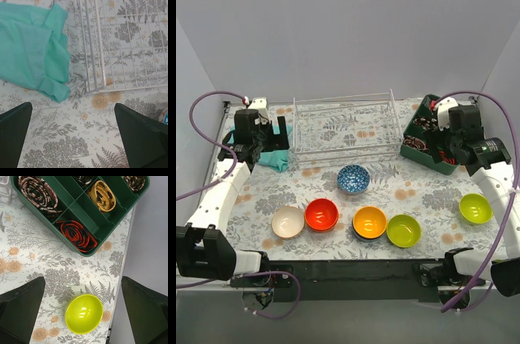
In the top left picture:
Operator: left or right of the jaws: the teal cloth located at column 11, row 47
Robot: Left, as far as I can tell.
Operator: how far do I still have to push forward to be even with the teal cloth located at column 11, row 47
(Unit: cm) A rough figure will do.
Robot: About 20 cm, forward only.
